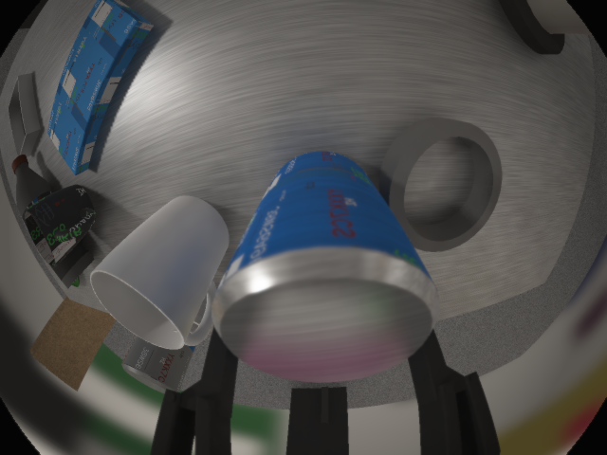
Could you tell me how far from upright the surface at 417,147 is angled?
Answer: 90°
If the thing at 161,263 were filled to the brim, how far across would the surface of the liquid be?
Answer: 0.07m
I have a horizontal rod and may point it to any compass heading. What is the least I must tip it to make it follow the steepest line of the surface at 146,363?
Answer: 90°
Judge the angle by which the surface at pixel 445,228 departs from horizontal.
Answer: 90°
